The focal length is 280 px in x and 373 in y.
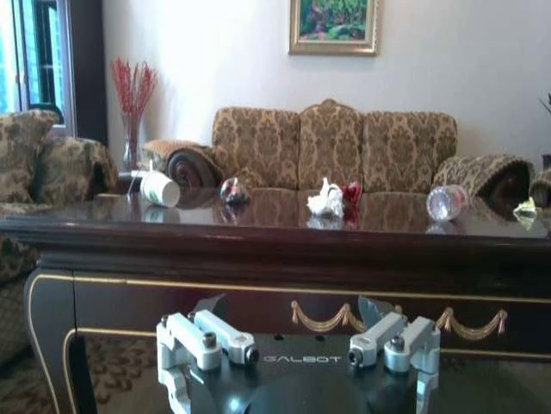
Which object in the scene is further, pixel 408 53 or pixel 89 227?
pixel 408 53

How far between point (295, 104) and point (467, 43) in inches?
62.31

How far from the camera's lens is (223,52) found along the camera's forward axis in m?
2.626

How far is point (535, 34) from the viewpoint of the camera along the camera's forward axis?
8.012ft

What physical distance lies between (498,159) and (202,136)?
231.2 centimetres

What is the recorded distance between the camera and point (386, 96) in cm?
256.1

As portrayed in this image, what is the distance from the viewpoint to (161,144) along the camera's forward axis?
88.69 inches

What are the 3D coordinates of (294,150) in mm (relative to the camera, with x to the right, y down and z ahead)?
(133, -366, 2343)

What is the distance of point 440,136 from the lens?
224.2 centimetres

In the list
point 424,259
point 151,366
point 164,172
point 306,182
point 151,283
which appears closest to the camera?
point 424,259

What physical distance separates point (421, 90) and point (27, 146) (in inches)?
110.60

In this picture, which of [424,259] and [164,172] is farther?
[164,172]

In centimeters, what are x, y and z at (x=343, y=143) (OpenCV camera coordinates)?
(53.8, -40.5, 231.5)

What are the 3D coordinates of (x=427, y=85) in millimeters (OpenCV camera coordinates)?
(1359, -837, 2530)

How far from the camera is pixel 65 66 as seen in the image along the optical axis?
2.313m

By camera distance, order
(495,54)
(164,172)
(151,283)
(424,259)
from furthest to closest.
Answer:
1. (495,54)
2. (164,172)
3. (151,283)
4. (424,259)

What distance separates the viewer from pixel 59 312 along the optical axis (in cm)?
64.4

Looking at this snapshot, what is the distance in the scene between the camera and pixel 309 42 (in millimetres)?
2559

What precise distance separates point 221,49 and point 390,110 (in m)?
1.627

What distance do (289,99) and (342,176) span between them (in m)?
0.785

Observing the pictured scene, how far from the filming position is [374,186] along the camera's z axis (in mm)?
2141

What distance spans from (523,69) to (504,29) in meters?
0.309

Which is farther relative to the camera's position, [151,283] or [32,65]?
[32,65]
